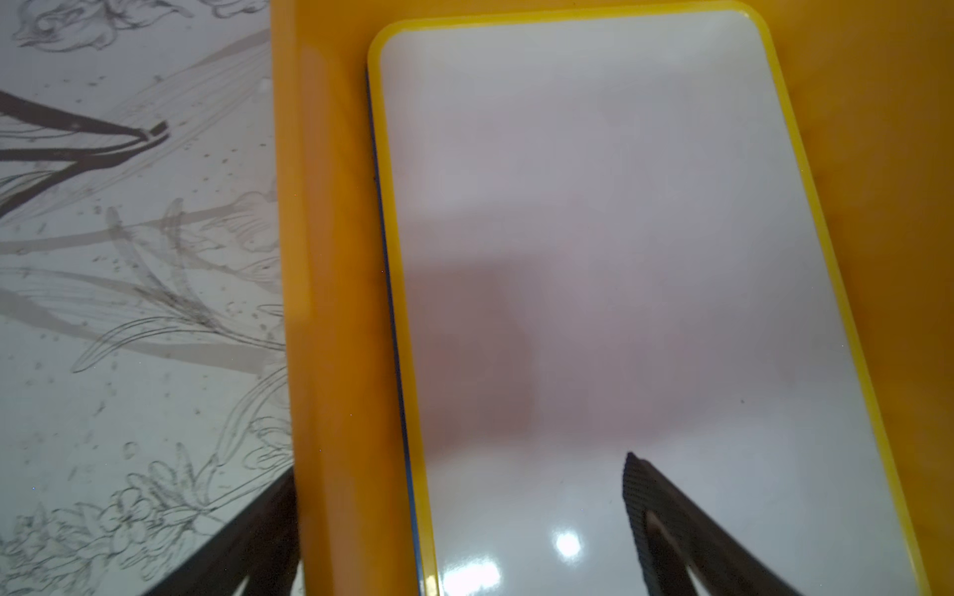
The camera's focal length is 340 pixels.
remaining gripper advance to the whiteboard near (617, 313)? Use a full sentence.
Answer: The approach depth from the fingertips to the whiteboard is about 8cm.
what sideways move puts the gripper in line with the whiteboard? Use a full sentence.
Answer: The left/right displacement of the whiteboard relative to the tool tip is 7cm to the right.
